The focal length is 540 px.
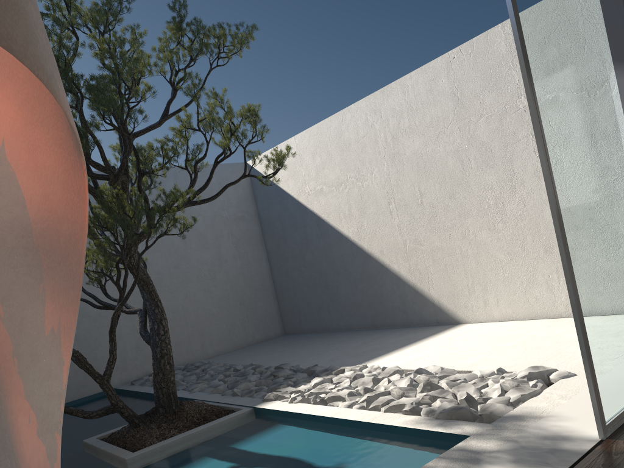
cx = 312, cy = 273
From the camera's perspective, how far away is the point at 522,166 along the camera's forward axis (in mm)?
4998

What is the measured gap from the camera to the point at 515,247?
5.19 meters

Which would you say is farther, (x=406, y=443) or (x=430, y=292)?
(x=430, y=292)

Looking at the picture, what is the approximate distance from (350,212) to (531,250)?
2.43m

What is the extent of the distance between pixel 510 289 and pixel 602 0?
3029 millimetres

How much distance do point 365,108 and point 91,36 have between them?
3741 millimetres

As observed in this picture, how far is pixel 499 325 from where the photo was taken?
528 centimetres

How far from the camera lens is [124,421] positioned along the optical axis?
15.9 ft

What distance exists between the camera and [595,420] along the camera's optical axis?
2.25m

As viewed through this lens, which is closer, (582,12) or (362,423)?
(582,12)

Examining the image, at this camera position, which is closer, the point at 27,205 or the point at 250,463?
the point at 27,205

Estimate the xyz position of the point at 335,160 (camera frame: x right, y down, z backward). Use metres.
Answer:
(0.30, -1.43, -6.87)

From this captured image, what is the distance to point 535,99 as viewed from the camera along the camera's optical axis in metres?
2.23

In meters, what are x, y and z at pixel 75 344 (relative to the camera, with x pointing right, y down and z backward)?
(-2.87, 0.87, -6.53)

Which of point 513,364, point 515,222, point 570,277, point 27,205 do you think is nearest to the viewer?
point 27,205

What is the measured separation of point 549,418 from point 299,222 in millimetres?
5423

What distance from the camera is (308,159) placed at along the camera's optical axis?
23.8 ft

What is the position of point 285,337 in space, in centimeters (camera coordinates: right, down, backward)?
(-39, 96, -799)

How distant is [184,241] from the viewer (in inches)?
299

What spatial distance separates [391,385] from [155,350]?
177 cm

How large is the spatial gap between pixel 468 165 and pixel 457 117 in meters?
0.50

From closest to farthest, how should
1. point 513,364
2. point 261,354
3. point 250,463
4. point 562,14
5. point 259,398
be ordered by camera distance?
point 562,14 < point 250,463 < point 513,364 < point 259,398 < point 261,354

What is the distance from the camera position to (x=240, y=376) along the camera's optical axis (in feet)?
18.2
